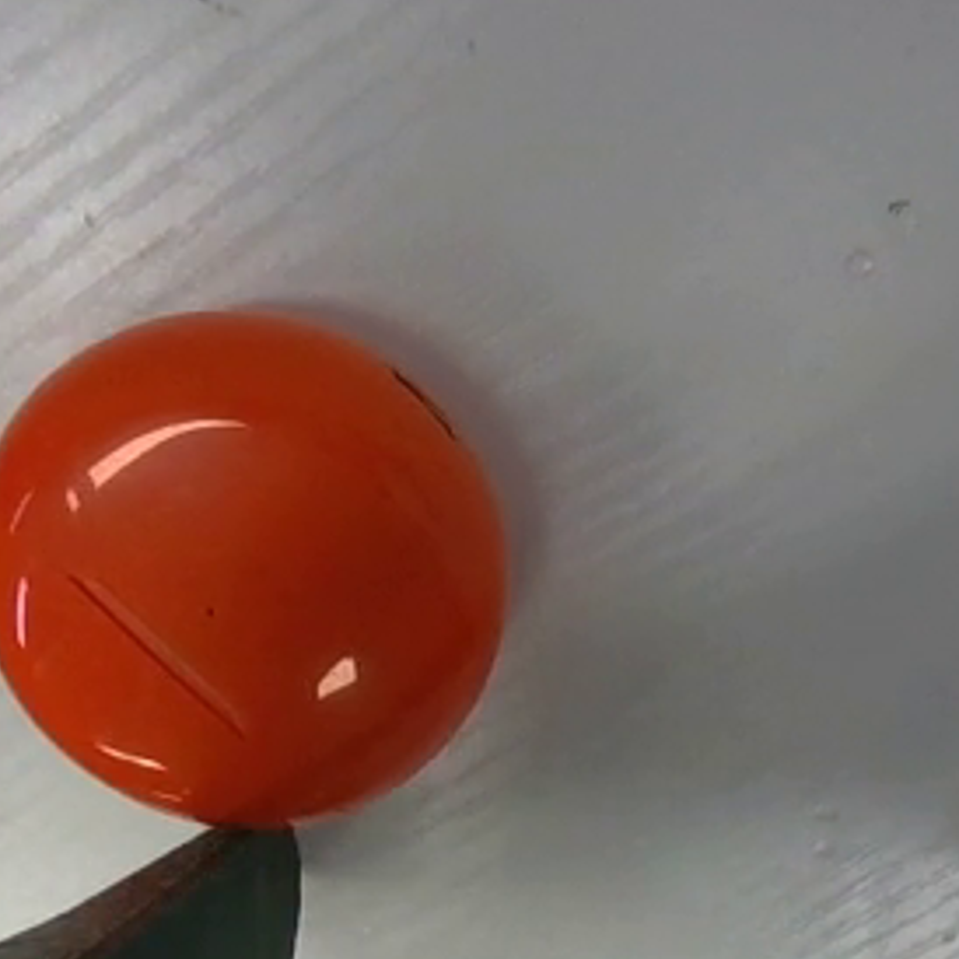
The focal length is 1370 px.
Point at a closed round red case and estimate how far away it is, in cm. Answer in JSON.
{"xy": [239, 565], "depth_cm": 12.2}
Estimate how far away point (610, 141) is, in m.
0.124
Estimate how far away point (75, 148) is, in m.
0.124
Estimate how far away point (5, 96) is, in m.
0.123
